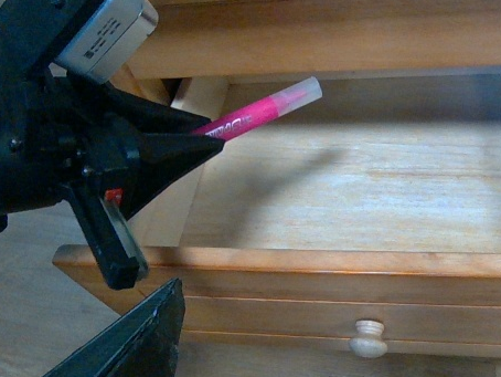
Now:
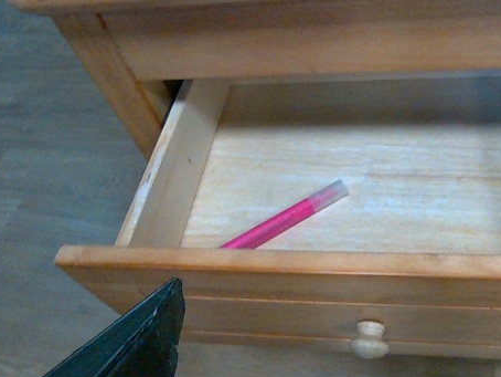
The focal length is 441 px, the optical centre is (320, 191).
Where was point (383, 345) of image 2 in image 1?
[382, 344]
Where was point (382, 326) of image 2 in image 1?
[381, 325]
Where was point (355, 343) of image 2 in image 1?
[354, 342]
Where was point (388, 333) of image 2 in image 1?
[388, 332]
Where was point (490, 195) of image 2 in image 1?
[490, 193]
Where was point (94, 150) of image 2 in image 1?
hidden
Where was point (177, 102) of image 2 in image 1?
[175, 100]
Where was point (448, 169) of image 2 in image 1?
[448, 167]
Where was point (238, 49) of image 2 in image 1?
[236, 47]
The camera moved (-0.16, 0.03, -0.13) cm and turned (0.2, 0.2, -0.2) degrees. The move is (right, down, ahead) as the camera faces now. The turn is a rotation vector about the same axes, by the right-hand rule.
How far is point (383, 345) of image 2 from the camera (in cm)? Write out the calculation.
Same point in image 1: (382, 344)
Lens distortion: small
Corrected for the turn = (382, 344) rotated by (-0.2, -0.2, 0.2) degrees = (380, 346)
Disparity in x = 380 − 383 = -3 px, too small to triangulate
Estimated depth ≈ 27.3 cm
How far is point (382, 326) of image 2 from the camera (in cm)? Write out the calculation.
Same point in image 1: (381, 325)
Lens distortion: small
Corrected for the turn = (381, 325) rotated by (-0.2, -0.2, 0.2) degrees = (379, 327)
Disparity in x = 379 − 382 = -3 px, too small to triangulate
Estimated depth ≈ 28.2 cm
